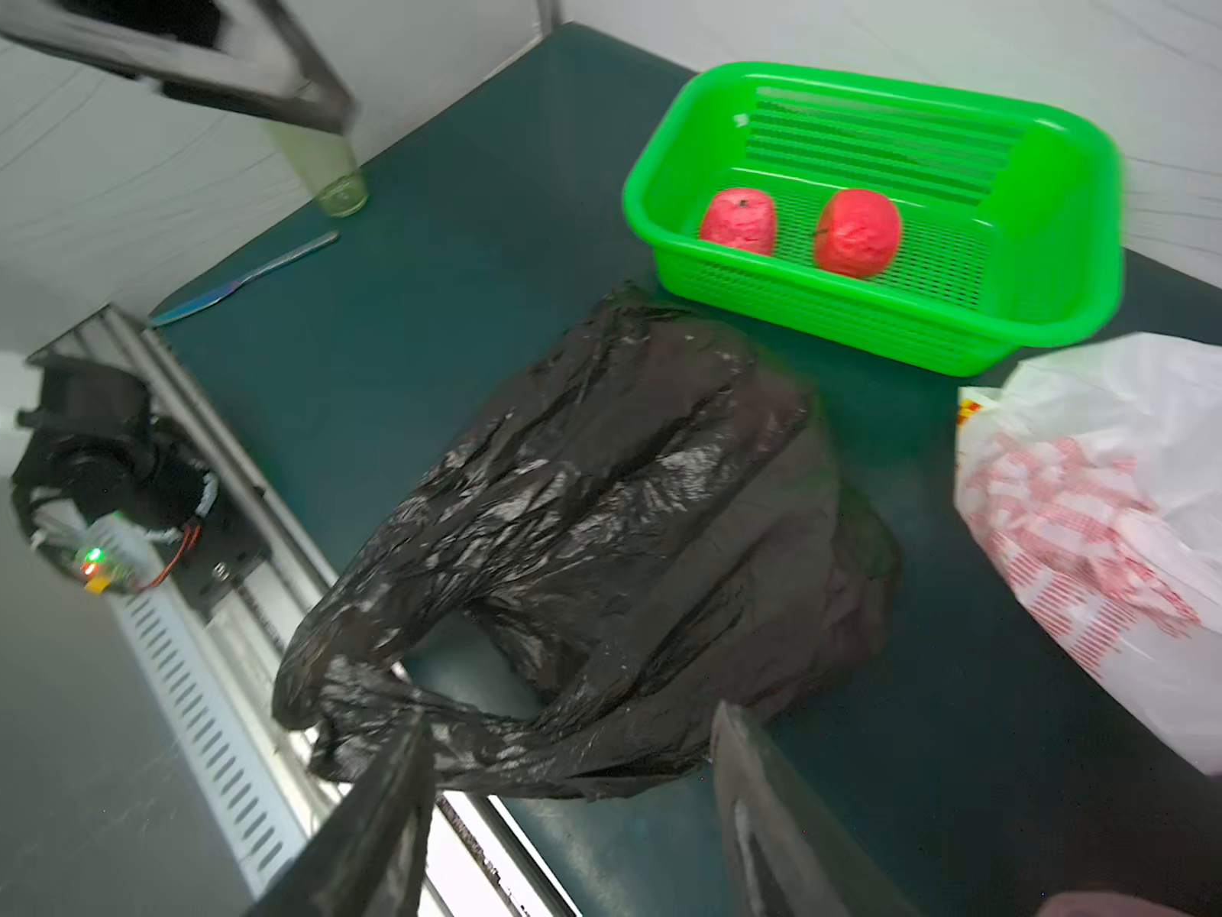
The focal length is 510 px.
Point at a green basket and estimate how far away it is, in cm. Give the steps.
Position in the image: (1001, 173)
Edge pixels: (854, 346), (898, 81)
Size in pixels = √((898 - 854)² + (346 - 81)²) = 269 px
Physical size ≈ 24.4 cm
Distance = focal length × physical size / size in pixels = 510 × 24.4 / 269 = 46.3 cm
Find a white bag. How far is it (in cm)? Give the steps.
Position in the image: (1118, 498)
Edge pixels: (1119, 338), (1119, 701)
Size in pixels = 701 - 338 = 363 px
Physical size ≈ 23.5 cm
Distance = focal length × physical size / size in pixels = 510 × 23.5 / 363 = 33.0 cm
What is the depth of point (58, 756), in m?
0.379
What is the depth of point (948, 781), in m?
0.326
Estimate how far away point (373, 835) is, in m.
0.075
